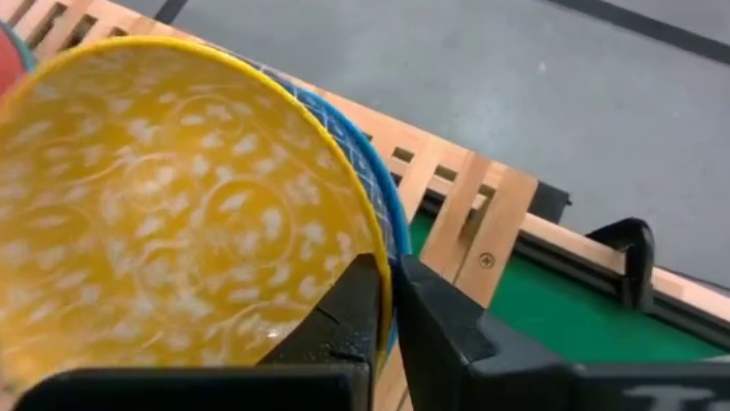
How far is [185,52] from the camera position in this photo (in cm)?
10.8

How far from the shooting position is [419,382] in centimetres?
8.4

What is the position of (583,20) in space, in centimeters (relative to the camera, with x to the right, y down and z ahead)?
(71.2, -60.1, 142.3)

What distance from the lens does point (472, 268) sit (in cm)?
23.5

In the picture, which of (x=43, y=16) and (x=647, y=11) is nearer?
(x=43, y=16)

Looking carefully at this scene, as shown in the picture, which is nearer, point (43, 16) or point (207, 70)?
point (207, 70)

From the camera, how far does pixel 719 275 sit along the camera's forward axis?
118.1 centimetres

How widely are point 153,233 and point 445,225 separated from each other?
0.511ft

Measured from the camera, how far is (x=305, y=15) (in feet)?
4.92

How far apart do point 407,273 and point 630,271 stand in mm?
364

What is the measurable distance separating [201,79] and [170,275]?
61 millimetres

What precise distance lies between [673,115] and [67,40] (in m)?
1.53

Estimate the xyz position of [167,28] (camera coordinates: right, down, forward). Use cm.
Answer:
(-14.4, -12.9, 31.0)

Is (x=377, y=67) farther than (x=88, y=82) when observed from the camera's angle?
Yes

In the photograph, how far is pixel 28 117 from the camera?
0.12m

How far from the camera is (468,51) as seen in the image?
1.42 meters

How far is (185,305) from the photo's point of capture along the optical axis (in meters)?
0.13

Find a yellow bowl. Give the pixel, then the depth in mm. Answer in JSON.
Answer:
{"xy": [157, 220], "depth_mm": 134}
